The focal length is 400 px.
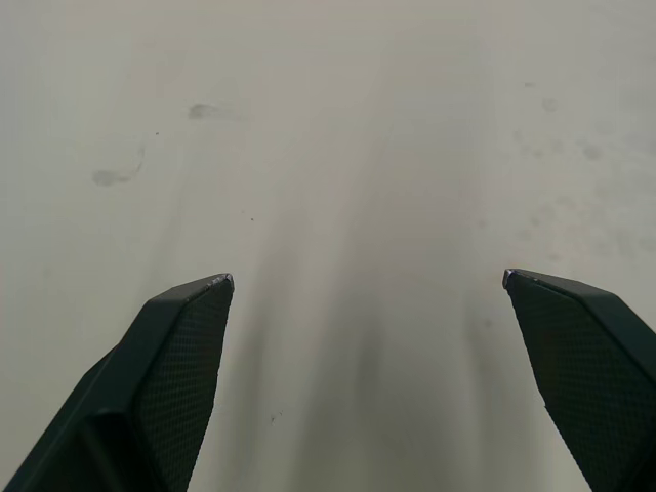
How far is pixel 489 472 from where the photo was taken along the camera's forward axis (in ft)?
0.361

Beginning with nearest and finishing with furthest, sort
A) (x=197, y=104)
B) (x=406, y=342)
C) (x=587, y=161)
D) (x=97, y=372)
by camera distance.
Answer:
(x=97, y=372) < (x=406, y=342) < (x=587, y=161) < (x=197, y=104)

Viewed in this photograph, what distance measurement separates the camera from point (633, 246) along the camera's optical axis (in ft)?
0.458

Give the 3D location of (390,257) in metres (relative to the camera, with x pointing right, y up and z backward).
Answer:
(0.022, -0.004, -0.145)

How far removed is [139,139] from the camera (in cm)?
18.2

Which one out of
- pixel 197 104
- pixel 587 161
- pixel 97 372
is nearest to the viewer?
pixel 97 372

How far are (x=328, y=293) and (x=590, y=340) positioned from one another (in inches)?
3.39

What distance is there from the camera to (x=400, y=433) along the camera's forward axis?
12.0cm

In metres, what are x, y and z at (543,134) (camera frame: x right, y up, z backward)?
(0.087, 0.045, -0.163)

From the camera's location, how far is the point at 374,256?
0.479 feet

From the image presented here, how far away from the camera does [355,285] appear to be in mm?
142

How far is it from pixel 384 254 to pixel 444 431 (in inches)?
2.37

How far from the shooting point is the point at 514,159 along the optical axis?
15.9cm

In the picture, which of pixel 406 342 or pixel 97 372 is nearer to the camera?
pixel 97 372

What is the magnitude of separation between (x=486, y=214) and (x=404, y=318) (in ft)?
0.166

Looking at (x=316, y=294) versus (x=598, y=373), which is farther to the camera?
(x=316, y=294)

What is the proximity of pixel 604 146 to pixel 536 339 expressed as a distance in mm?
112

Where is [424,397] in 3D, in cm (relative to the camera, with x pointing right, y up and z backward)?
(2.9, -4.6, -12.3)

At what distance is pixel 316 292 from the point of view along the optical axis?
143mm

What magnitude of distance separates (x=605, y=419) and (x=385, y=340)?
72 mm

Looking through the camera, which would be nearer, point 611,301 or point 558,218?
point 611,301

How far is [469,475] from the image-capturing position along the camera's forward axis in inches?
4.37

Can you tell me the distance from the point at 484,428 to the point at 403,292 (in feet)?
0.157
